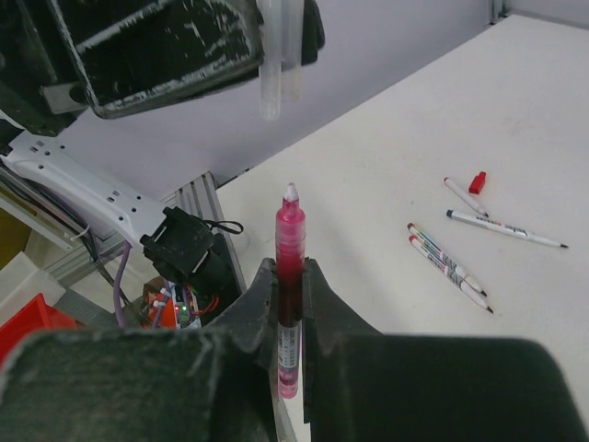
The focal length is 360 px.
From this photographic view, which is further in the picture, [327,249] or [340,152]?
[340,152]

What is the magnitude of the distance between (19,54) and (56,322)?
497mm

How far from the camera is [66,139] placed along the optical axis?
657 mm

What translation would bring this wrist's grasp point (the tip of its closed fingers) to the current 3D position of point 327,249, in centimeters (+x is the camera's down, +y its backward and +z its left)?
(2.0, -37.5, -4.7)

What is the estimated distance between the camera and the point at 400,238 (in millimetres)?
484

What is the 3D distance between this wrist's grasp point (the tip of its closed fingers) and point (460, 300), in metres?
0.321

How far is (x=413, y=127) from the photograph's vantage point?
619 millimetres

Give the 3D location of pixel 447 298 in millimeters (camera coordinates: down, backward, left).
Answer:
(86, -408, -174)

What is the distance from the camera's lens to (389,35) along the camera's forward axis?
0.740m

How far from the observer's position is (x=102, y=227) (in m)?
0.778

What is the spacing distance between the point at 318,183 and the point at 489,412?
0.600 m

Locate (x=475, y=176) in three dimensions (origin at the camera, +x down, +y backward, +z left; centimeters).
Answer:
(-6.5, -49.2, -24.8)

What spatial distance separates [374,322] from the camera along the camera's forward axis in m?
0.424

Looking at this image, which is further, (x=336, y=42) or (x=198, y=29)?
(x=336, y=42)

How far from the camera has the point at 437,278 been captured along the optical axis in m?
0.428

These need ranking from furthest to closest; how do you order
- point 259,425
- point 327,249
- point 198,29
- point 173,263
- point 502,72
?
1. point 502,72
2. point 327,249
3. point 173,263
4. point 198,29
5. point 259,425

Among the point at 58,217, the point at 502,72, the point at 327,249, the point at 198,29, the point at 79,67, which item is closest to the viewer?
the point at 198,29

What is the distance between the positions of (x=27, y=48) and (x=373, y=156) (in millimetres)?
496

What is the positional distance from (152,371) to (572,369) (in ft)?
1.347

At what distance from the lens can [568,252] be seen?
1.271ft

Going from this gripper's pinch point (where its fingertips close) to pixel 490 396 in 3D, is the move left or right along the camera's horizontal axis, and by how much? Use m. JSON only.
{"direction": "right", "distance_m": 0.018}

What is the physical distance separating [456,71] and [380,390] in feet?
2.522

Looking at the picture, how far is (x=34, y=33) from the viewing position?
0.433ft

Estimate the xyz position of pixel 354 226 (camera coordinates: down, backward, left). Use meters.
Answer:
(0.005, -0.529, -0.087)

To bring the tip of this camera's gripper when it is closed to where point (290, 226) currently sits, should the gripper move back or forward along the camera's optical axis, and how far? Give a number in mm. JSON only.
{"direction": "back", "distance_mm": 38}

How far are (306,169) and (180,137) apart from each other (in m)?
0.273
